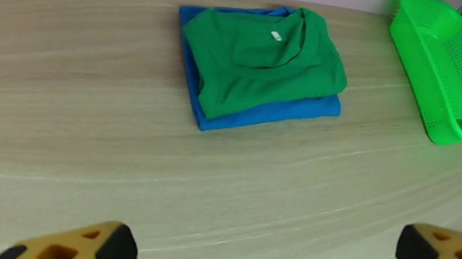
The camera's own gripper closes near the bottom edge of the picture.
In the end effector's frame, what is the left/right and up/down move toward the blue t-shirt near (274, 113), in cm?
In the tool frame, pointing the fingers straight at the blue t-shirt near (274, 113) calls for a shift of 1.6 cm right and 16.9 cm down.

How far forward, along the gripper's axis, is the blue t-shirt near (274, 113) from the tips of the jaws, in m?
About 0.343 m along the axis.

